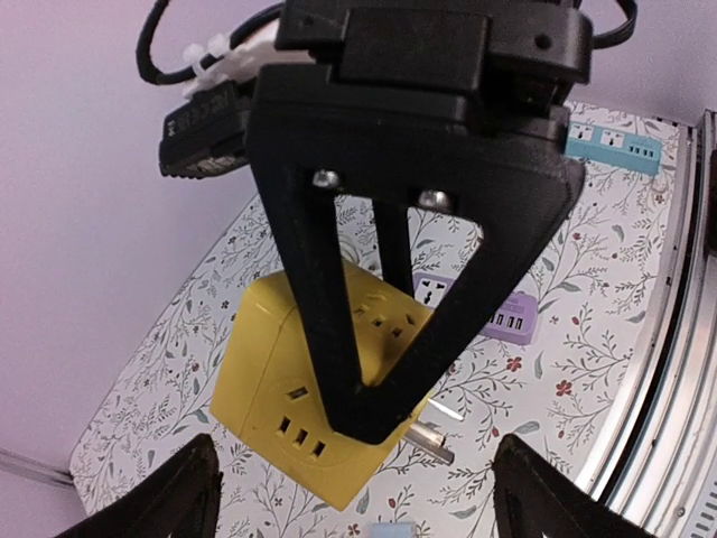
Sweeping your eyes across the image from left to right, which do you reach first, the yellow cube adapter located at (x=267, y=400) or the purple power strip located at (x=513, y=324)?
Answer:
the yellow cube adapter
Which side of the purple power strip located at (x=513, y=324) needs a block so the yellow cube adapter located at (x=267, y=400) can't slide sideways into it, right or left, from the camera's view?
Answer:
left
